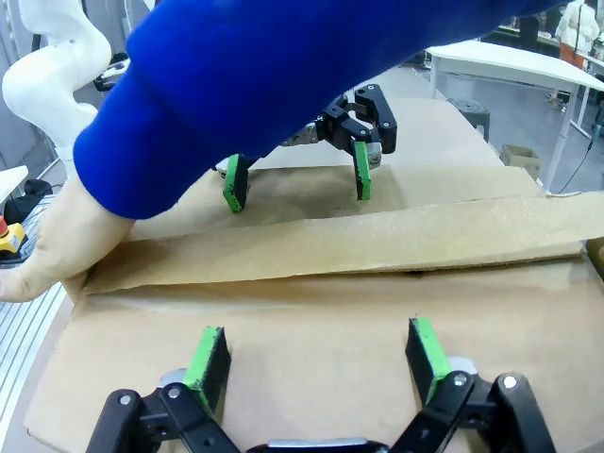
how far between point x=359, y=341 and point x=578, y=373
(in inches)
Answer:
It's about 4.4 inches.
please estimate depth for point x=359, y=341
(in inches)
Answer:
It's roughly 5.8 inches from the lens.
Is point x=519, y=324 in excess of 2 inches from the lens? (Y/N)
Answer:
Y
